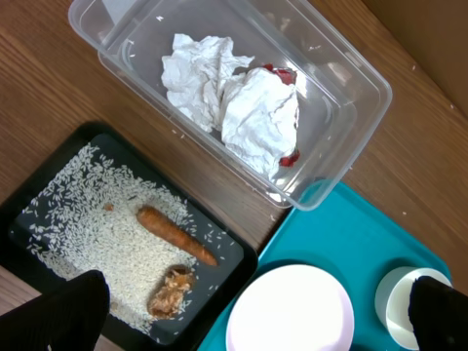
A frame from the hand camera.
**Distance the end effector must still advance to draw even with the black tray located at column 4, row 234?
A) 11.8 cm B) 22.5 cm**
B

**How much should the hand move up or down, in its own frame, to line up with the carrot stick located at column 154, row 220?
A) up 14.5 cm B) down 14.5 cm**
B

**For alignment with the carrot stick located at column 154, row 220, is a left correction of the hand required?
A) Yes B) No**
A

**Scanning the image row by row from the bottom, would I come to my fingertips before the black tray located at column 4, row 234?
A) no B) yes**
B

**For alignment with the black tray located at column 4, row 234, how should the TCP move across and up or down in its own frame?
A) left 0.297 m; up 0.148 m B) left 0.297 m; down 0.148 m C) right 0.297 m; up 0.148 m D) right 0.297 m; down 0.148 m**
B

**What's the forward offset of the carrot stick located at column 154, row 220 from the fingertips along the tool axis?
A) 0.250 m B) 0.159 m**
A

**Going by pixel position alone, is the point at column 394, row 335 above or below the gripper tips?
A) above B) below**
B

